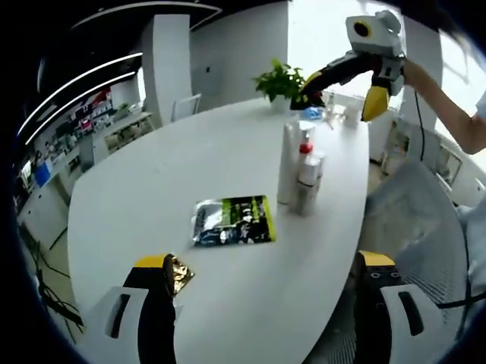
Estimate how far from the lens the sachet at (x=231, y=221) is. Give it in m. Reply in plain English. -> Close to 0.303 m.
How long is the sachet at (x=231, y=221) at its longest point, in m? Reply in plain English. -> I'd put the sachet at (x=231, y=221) at 0.157 m.
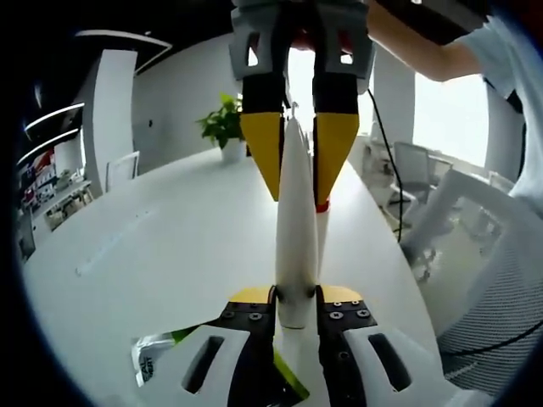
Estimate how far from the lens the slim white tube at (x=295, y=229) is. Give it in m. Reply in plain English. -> Close to 0.084 m.
